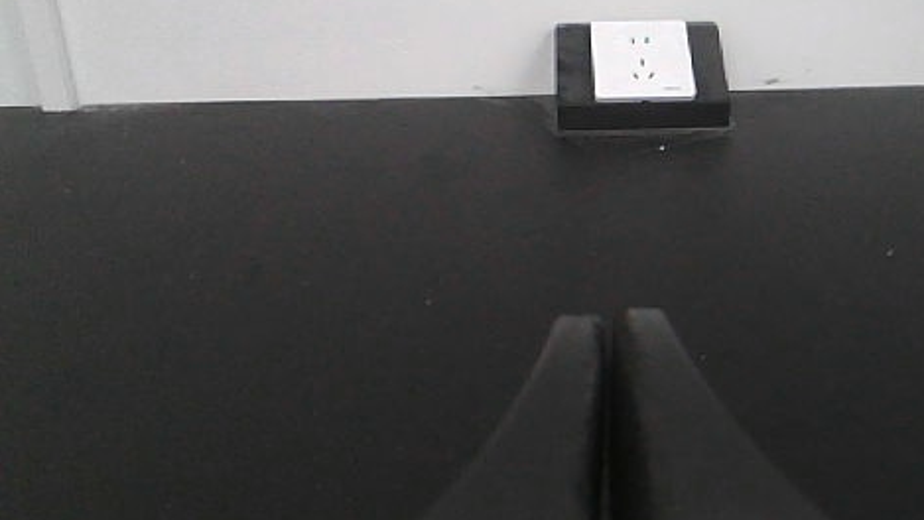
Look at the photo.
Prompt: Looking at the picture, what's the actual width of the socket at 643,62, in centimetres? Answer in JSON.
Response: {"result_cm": 8.5}

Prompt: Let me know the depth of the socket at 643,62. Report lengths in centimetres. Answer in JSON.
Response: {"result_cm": 82.6}

